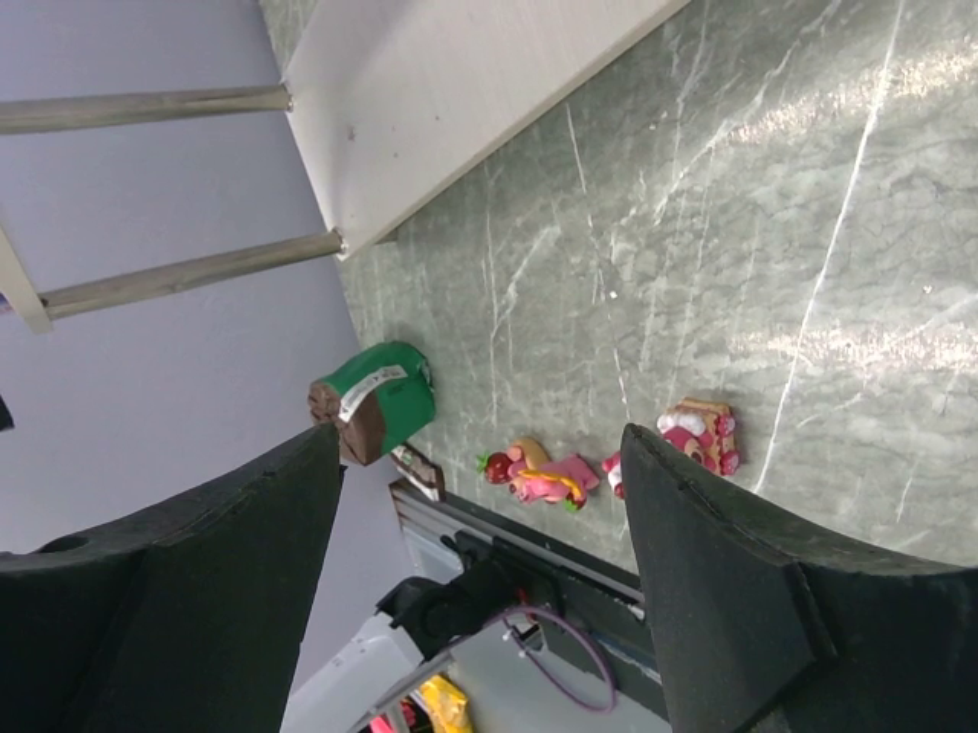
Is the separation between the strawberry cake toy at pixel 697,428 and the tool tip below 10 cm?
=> no
